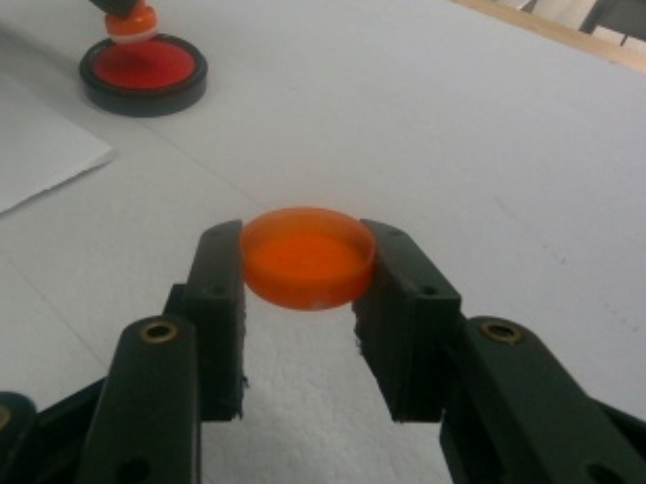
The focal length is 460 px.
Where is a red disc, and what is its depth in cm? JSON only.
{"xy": [150, 64], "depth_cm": 25.0}
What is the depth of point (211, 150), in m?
0.225
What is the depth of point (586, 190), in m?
0.228
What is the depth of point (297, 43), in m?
0.306
